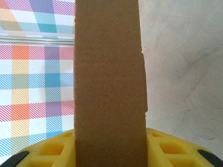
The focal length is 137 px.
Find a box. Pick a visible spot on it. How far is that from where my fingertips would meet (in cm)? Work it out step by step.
Where the fingertips would meet: pixel (111, 135), depth: about 9.3 cm
Box: pixel (110, 76), depth: about 8.1 cm
Ahead = object depth - fingertip depth = 8.1 - 9.3 = -1.2 cm
Right of the fingertips: about -0.1 cm
Down from the fingertips: about -3.9 cm
Total distance = sqrt(ahead^2 + right^2 + down^2) = sqrt((-1.2)^2 + (-0.1)^2 + (-3.9)^2) = 4.1 cm
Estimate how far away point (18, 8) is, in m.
0.577
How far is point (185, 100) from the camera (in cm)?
25.3
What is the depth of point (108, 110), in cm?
7.8
